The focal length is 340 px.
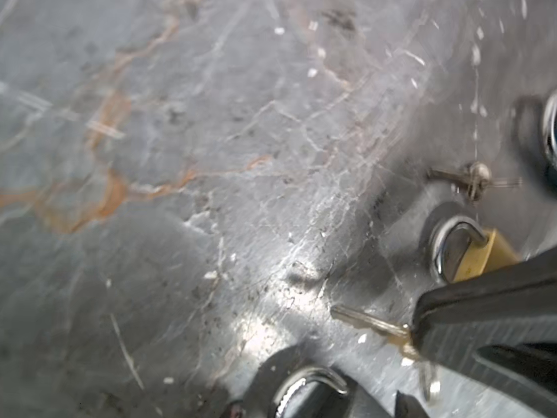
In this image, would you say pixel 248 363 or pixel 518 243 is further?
pixel 518 243

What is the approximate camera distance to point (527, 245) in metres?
0.151

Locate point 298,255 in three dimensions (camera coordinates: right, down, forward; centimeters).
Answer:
(0.7, 1.3, 10.1)

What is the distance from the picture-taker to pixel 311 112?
0.099 m

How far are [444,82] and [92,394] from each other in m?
0.138

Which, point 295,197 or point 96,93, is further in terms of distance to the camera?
point 295,197

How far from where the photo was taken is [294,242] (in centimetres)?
10.0

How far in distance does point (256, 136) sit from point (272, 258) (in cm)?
3.2

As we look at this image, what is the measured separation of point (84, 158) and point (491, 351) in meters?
0.114

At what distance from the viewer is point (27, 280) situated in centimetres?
7.7

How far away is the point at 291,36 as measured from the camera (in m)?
0.094

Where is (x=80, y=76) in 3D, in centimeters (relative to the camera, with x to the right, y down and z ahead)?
(-4.0, -2.5, 7.7)

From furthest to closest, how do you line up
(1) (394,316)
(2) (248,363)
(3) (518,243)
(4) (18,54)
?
1. (3) (518,243)
2. (1) (394,316)
3. (2) (248,363)
4. (4) (18,54)

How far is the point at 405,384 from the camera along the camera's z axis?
125 mm

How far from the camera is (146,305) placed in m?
0.086

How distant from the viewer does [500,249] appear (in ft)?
0.421

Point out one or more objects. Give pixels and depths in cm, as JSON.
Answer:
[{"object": "key", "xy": [362, 320], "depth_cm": 11.0}, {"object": "gold lock", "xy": [481, 256], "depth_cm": 12.5}]
